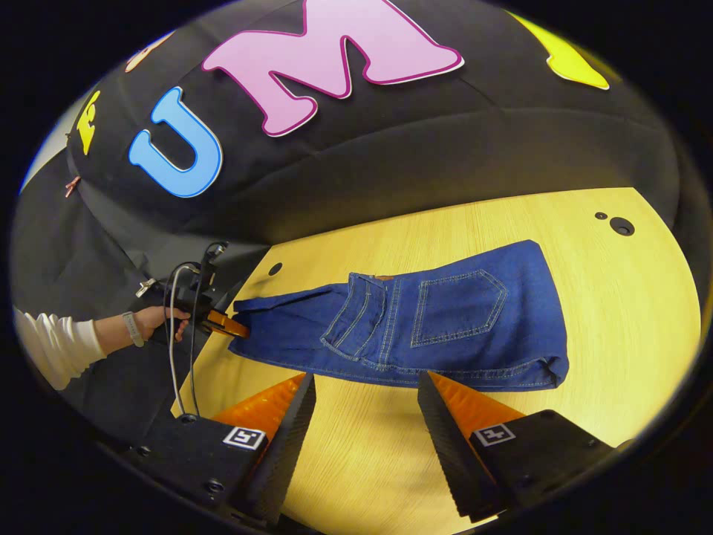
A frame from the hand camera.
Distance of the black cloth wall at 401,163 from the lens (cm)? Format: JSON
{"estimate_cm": 39.4}
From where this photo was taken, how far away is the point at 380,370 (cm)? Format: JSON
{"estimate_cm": 28.1}
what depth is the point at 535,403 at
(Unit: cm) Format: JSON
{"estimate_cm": 15.9}
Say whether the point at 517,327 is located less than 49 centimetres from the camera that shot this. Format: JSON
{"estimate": true}
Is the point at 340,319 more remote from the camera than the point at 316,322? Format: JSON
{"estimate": false}
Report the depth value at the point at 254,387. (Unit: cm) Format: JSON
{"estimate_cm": 38.4}
